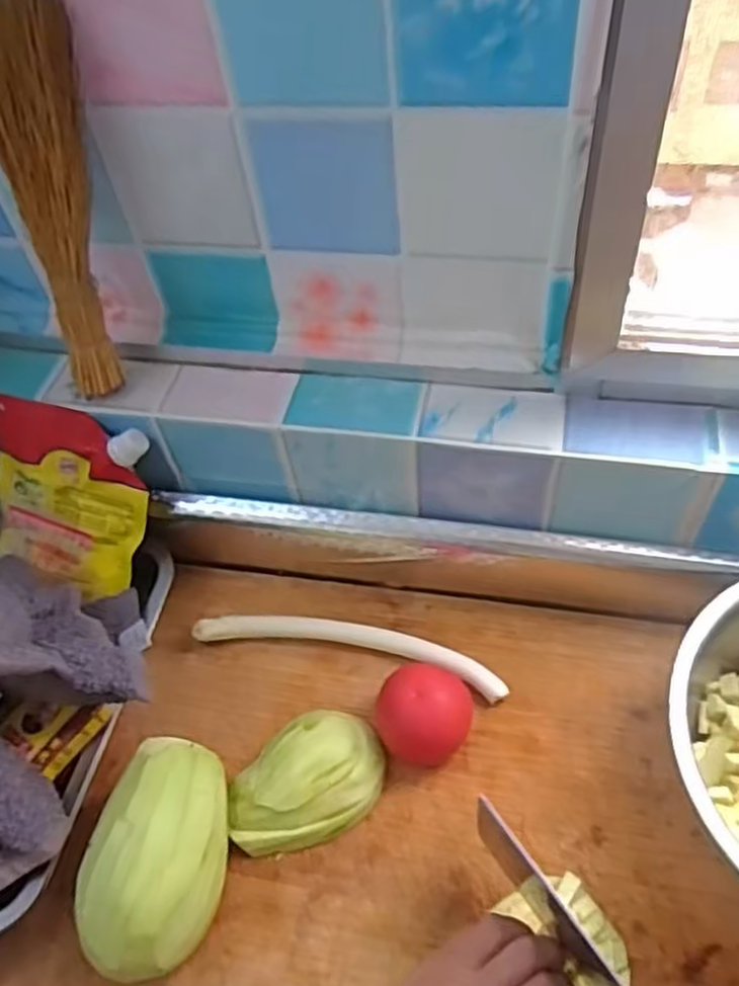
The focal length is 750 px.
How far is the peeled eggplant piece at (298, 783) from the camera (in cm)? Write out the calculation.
Edge pixels: (233, 843), (375, 732)
Physical size ≈ 12.8 cm
Size in pixels = √((375 - 233)² + (843 - 732)²) = 180 px
Depth = focal length · physical size / size in pixels = 750 · 12.8 / 180 = 53.3 cm
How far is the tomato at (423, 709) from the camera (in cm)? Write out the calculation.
Edge pixels: (423, 663), (423, 768)
Physical size ≈ 7.7 cm
Size in pixels = 768 - 663 = 105 px
Depth = focal length · physical size / size in pixels = 750 · 7.7 / 105 = 55.0 cm
